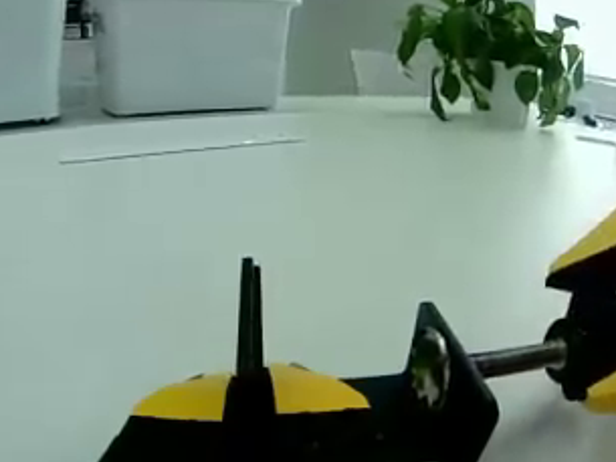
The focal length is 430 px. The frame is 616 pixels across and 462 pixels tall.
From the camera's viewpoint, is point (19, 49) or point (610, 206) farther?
point (19, 49)

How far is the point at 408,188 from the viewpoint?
0.363m

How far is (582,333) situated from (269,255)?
6.55 inches

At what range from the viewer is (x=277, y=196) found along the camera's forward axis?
12.89 inches

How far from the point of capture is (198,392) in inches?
3.52

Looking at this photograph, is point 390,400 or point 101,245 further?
point 101,245

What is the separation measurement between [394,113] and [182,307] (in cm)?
76.1

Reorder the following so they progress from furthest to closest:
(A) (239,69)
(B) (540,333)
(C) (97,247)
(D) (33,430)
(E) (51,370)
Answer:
(A) (239,69), (C) (97,247), (B) (540,333), (E) (51,370), (D) (33,430)

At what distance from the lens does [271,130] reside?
601 millimetres

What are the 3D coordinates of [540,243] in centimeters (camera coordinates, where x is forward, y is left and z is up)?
(25.5, -15.6, -1.3)

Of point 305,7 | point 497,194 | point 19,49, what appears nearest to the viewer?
point 497,194

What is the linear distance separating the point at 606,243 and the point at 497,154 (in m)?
0.443

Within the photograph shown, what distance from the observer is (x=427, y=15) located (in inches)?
31.58

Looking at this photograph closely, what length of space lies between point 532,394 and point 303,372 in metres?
0.091

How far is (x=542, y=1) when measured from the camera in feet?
6.334

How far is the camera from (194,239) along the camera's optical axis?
9.68 inches

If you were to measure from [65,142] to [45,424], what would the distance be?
477 millimetres

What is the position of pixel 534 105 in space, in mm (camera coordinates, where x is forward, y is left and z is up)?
(792, -493, 244)

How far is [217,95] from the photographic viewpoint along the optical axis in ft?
2.467

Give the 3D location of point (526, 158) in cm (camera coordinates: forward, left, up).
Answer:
(50.1, -28.9, 8.4)

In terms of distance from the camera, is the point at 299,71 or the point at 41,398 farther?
the point at 299,71

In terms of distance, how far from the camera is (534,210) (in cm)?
31.3

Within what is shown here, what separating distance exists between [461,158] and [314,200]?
244 millimetres
